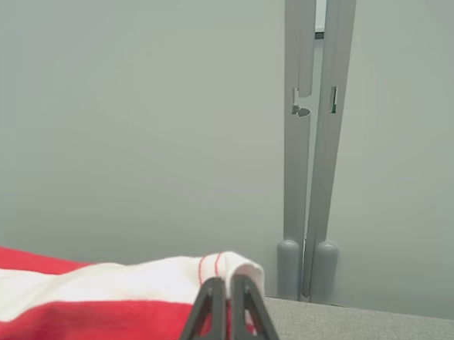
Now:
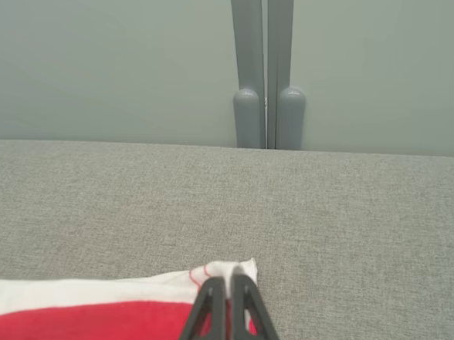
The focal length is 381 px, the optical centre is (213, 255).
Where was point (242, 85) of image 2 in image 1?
[285, 234]
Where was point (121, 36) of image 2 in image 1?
[191, 196]
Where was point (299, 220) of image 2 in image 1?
out of view
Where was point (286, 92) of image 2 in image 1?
[323, 244]
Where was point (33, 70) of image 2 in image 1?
[113, 213]
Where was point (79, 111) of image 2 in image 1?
[145, 245]
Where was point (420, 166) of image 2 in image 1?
[444, 332]
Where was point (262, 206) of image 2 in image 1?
out of view
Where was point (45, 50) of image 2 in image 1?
[128, 200]
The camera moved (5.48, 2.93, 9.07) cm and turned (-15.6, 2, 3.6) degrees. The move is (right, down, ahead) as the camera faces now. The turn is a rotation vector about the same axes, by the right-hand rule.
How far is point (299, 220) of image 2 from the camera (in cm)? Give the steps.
In image 1: out of view, so can't triangulate
Depth ≈ 27.3 cm
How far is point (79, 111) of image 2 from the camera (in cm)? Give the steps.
In image 1: (145, 245)
Lens distortion: small
Corrected for the turn = (145, 245) rotated by (15.6, -2, -3.6) degrees = (124, 142)
Disparity in x = 124 − 79 = 45 px
Pixels from centre = 124 − 213 = -89 px
Depth = (focal length × move right − pixels from centre × move ahead) / disparity = (381 × 5.48 − (-89) × 9.07) / 45 = (2087.88 − (-807.23)) / 45 = 2895.11 / 45 = 64.3 cm
